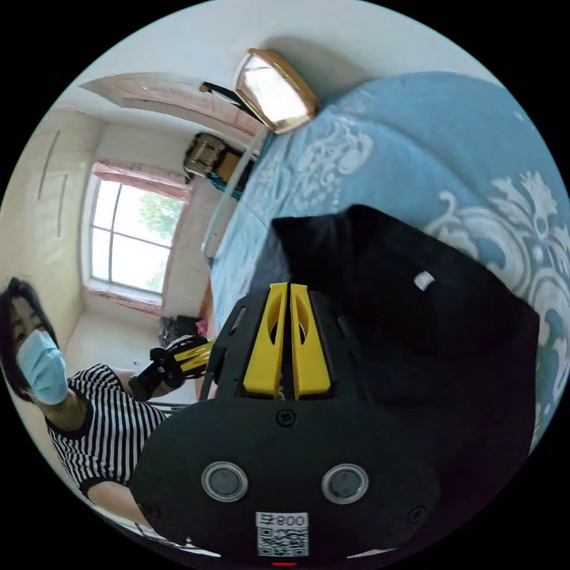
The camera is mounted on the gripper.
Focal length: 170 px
Is point (x=240, y=423) in front of point (x=366, y=255), as seen from the camera?
A) No B) Yes
B)

quick q: point (x=390, y=167) farther from cam than point (x=168, y=317)?
A) No B) Yes
A)

Farther one, point (x=435, y=282) or point (x=191, y=158)?
A) point (x=191, y=158) B) point (x=435, y=282)
A)

Let me know the depth of point (x=319, y=152).
A) 50.7 centimetres B) 25.9 centimetres C) 18.5 centimetres D) 36.2 centimetres
D)

